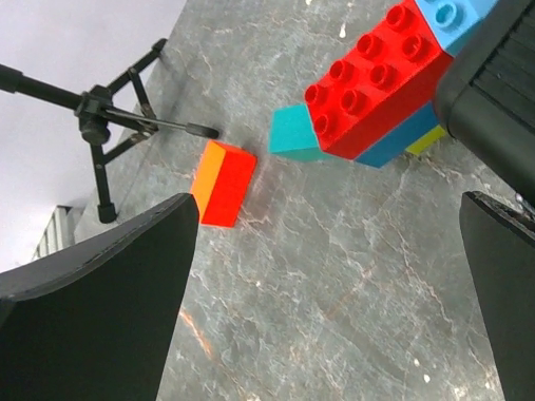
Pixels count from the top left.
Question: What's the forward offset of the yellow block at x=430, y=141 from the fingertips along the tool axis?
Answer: Roughly 5.2 centimetres.

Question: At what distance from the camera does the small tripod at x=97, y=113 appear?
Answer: Roughly 37.0 centimetres.

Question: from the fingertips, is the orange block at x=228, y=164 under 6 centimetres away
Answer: No.

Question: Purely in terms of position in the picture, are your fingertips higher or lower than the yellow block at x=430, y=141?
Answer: Lower.

